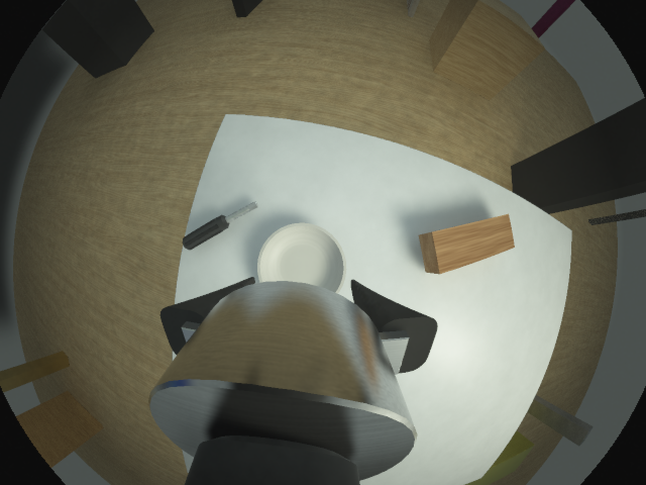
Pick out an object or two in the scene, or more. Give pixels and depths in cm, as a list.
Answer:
- block (465, 244): 21.6 cm
- bowl (303, 257): 23.9 cm
- screwdriver (214, 227): 22.4 cm

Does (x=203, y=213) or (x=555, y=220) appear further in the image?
(x=555, y=220)

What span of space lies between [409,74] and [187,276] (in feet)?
4.947

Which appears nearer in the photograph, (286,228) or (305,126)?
(286,228)

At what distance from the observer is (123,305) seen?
86.5cm

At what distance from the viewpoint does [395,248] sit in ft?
0.811

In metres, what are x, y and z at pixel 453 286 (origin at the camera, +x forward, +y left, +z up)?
(0.247, -0.169, -0.057)

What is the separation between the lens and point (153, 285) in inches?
34.78

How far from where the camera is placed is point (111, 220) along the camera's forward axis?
892mm

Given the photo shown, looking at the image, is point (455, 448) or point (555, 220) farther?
point (555, 220)

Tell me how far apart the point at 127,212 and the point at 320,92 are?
1271 mm

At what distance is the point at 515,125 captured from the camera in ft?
3.377

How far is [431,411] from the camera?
0.767 feet

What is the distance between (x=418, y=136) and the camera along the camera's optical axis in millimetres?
977

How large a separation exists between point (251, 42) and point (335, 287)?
1.670m

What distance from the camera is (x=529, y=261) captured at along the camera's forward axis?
0.254 meters

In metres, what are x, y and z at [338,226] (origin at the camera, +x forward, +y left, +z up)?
(0.247, -0.018, 0.018)

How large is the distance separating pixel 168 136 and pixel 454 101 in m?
1.740
